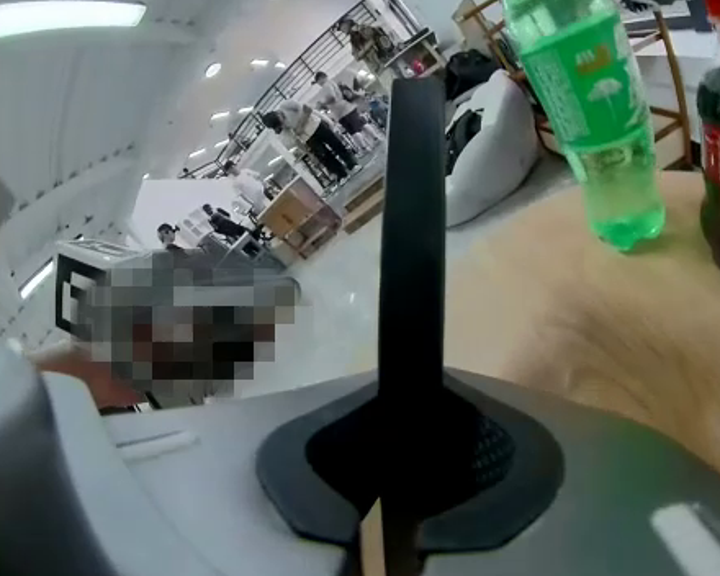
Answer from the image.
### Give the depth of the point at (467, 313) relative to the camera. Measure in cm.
Roughly 21.7 centimeters

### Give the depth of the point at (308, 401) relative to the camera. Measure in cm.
Roughly 9.2 centimeters

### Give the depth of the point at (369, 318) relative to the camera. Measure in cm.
Roughly 138.3 centimeters

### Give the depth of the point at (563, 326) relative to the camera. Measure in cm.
Roughly 13.7 centimeters

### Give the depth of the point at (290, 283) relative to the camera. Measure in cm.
Roughly 20.7 centimeters

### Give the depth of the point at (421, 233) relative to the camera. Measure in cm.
Roughly 7.7 centimeters

